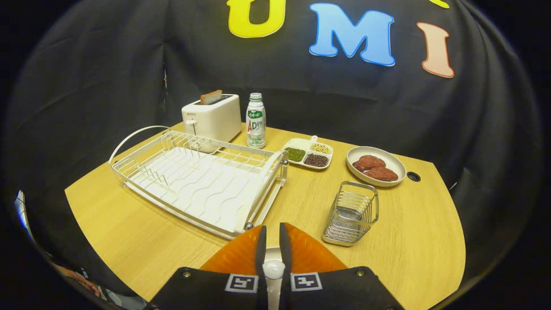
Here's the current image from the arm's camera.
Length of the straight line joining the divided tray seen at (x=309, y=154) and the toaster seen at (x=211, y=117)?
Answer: 32.0 cm.
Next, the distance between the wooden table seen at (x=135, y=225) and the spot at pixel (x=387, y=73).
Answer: 95.6 cm.
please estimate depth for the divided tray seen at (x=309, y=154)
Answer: 56.8 cm.
